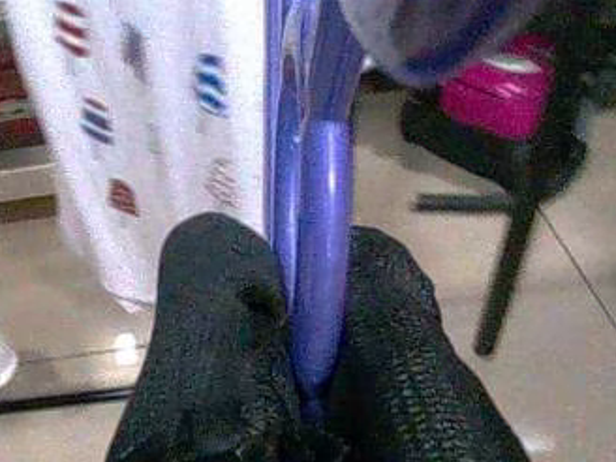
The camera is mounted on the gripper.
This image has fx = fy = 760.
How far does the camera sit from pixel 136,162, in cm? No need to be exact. 64
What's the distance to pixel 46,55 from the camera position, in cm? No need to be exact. 61
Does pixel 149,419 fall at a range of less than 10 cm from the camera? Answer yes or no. Yes.
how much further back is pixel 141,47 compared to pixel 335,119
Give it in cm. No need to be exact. 47
